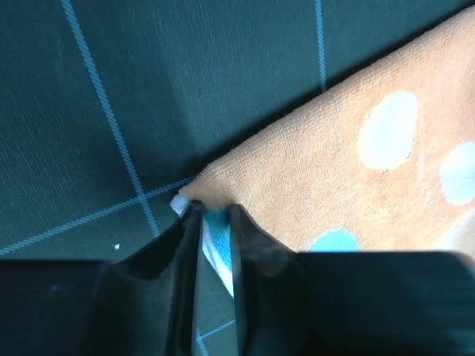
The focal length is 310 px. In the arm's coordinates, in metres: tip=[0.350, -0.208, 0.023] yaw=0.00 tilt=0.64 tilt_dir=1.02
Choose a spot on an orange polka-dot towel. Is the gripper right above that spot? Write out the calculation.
Orange polka-dot towel: at (367, 169)
Where the gripper would land: (215, 209)
Offset right in the image ≈ 0.095 m
Offset up in the image ≈ 0.008 m
Image right, in the arm's axes = (cos(yaw), sin(yaw)) = (cos(0.00), sin(0.00)) = (1.000, 0.000)
Image up, in the arm's axes = (-sin(yaw), cos(yaw)) = (0.000, 1.000)
Move = offset right × image right + offset up × image up = 0.095 × (1.000, 0.000) + 0.008 × (0.000, 1.000) = (0.095, 0.008) m
New position = tip + move = (0.350, -0.208) + (0.095, 0.008) = (0.445, -0.200) m
Length of the move = √(0.095² + 0.008²) = 0.095 m
Lined up (within 0.02 m)? 0.095 ≥ 0.02, so no
